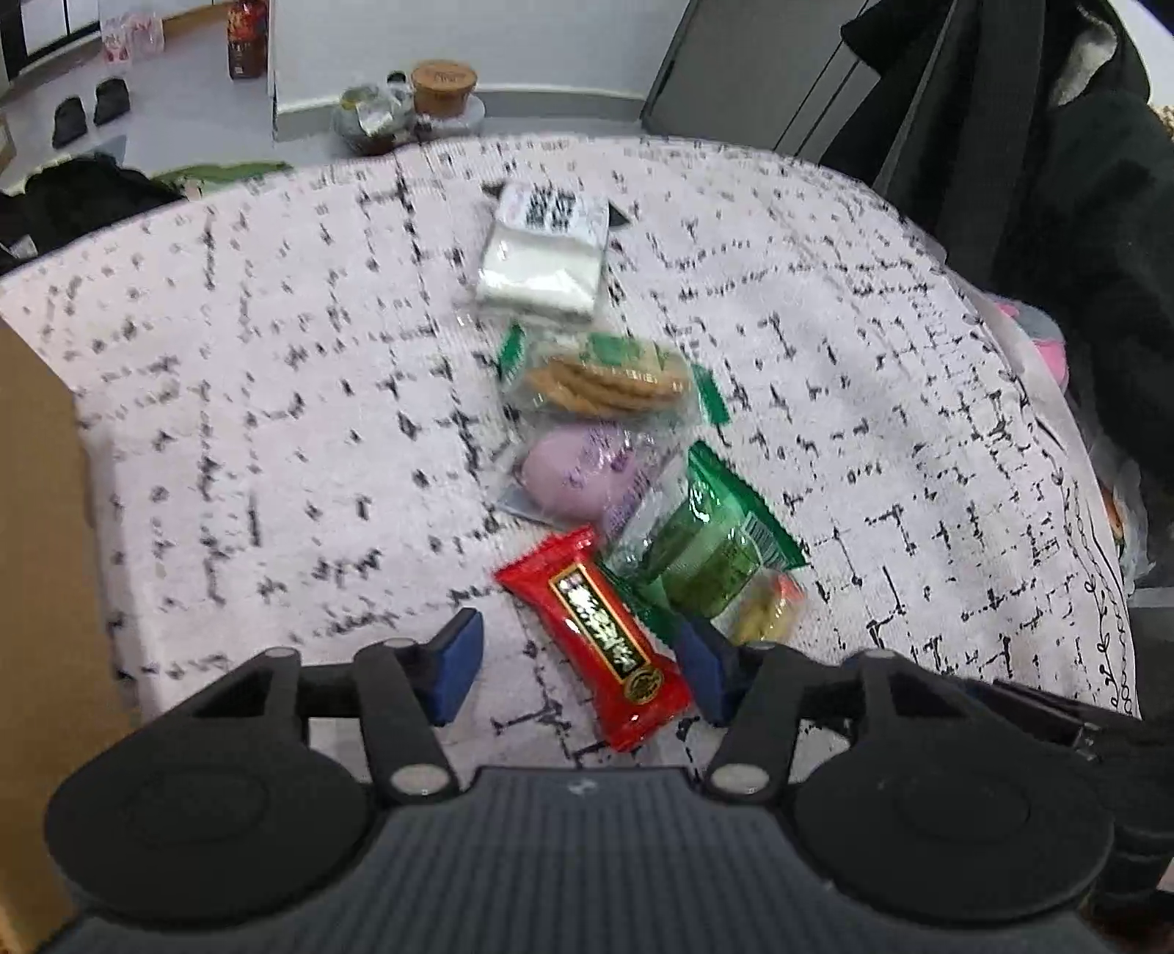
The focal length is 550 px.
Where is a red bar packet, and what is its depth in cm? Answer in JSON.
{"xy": [637, 687], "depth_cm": 16.1}
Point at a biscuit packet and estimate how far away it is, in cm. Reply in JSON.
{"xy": [596, 376], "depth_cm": 17.7}
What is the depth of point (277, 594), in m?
0.159
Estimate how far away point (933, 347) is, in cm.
28.4
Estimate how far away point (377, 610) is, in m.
0.164
